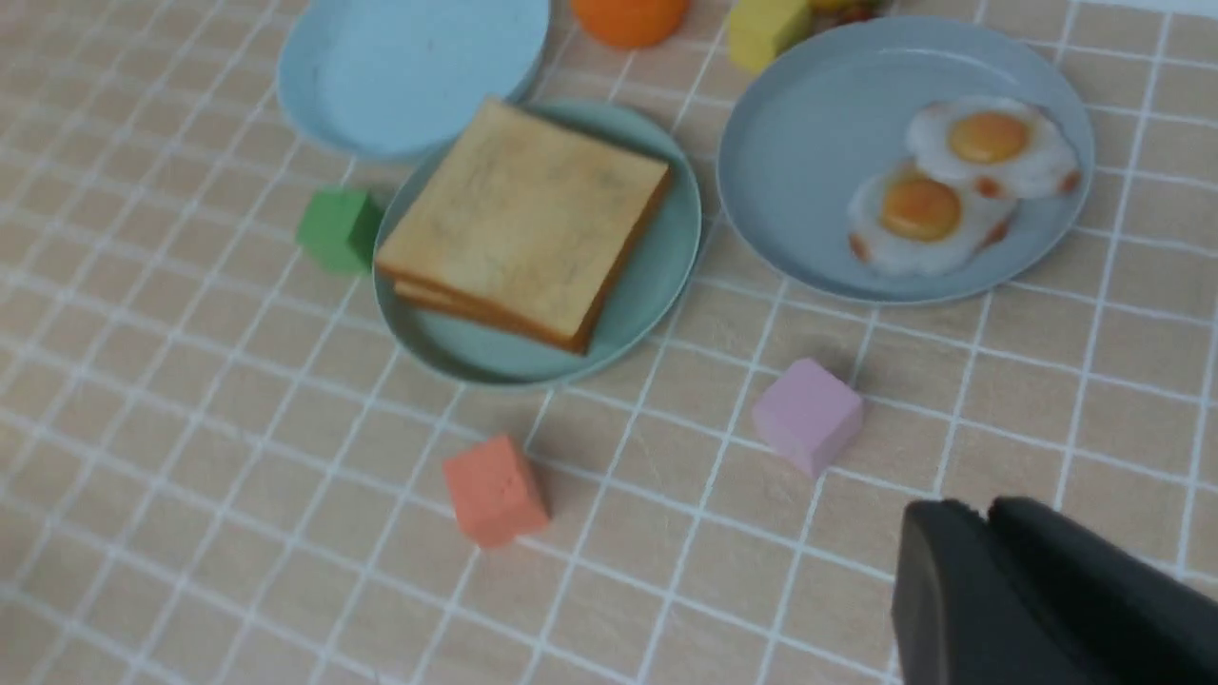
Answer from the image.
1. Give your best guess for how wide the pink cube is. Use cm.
4.3 cm
